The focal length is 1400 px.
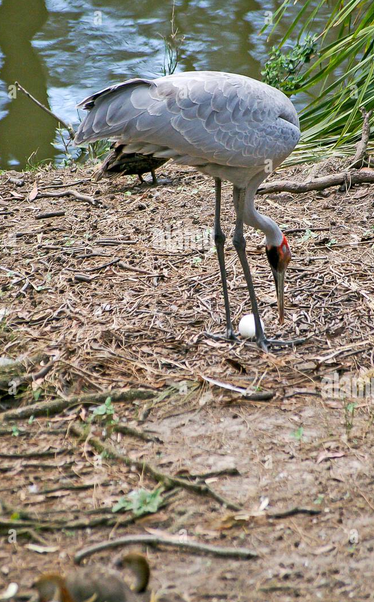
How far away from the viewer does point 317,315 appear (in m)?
7.58

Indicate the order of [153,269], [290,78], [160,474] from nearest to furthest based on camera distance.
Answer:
[160,474], [153,269], [290,78]

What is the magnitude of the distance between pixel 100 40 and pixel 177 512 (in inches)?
588

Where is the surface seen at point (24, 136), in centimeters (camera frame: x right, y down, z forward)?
(-191, -193, 1642)

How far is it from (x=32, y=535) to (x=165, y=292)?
11.5 feet

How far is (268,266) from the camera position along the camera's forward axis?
8803 millimetres

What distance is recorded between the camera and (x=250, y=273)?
27.0 feet

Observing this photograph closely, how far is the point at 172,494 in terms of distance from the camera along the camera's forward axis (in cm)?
499

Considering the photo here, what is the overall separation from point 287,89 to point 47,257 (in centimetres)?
573

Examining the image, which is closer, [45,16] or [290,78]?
[290,78]

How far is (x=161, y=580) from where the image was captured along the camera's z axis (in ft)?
13.9

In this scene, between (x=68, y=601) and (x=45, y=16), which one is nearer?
(x=68, y=601)

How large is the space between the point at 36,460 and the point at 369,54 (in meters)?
7.23

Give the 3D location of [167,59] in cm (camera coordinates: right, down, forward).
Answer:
(-24, -305, 1763)

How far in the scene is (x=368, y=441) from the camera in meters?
5.65

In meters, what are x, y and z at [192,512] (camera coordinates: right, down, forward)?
(0.02, 0.73, 4.82)

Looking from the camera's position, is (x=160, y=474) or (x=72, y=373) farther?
(x=72, y=373)

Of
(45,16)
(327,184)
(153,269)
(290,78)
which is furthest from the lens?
(45,16)

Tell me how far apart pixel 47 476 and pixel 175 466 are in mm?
499

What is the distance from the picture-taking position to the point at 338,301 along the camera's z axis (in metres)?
7.65

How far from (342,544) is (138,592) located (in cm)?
85

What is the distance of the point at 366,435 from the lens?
572cm

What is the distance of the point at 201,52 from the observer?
60.6 feet
